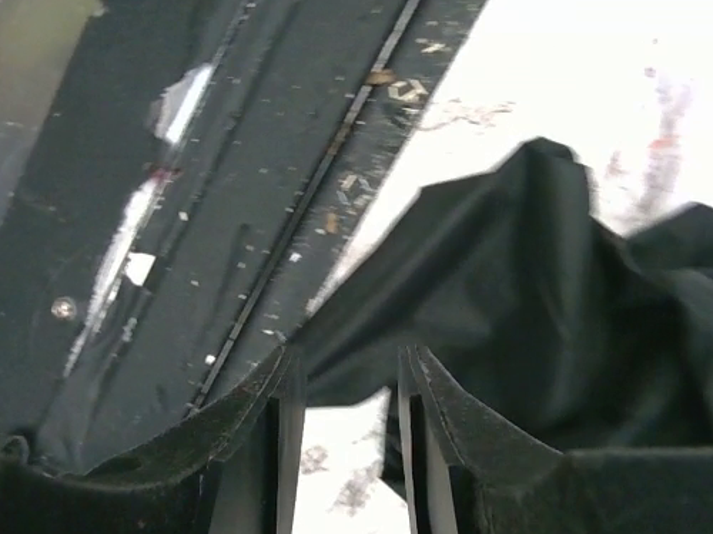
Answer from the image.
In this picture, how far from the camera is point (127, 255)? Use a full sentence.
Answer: Along the camera's viewing axis, point (127, 255) is 10.5 inches out.
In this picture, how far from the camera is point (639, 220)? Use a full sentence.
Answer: Along the camera's viewing axis, point (639, 220) is 9.2 inches out.
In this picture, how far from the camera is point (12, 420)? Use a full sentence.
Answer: Along the camera's viewing axis, point (12, 420) is 11.1 inches out.
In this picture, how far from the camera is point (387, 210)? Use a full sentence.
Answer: Along the camera's viewing axis, point (387, 210) is 9.8 inches out.
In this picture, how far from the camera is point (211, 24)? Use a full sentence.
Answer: Along the camera's viewing axis, point (211, 24) is 9.9 inches out.
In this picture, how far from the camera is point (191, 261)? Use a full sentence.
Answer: Along the camera's viewing axis, point (191, 261) is 10.4 inches out.
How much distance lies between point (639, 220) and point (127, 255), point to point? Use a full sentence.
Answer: The distance from point (639, 220) to point (127, 255) is 9.1 inches.
